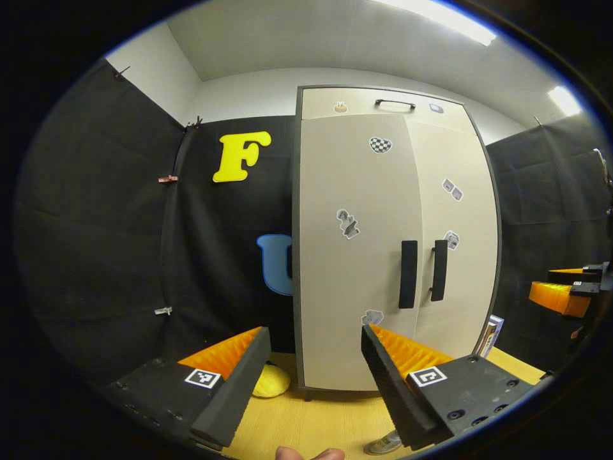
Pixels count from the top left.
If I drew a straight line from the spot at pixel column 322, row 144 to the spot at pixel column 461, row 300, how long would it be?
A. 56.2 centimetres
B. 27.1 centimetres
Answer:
A
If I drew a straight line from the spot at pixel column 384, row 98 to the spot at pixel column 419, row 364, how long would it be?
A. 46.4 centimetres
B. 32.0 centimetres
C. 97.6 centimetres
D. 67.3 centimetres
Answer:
D
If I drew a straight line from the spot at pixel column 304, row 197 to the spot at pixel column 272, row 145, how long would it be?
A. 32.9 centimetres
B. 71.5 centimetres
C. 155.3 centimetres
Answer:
B
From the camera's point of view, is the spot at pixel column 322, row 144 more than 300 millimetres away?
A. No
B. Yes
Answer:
B
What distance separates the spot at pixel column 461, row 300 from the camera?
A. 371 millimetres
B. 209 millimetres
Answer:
A
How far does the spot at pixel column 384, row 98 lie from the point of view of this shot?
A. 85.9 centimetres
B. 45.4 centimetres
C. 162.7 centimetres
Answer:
B
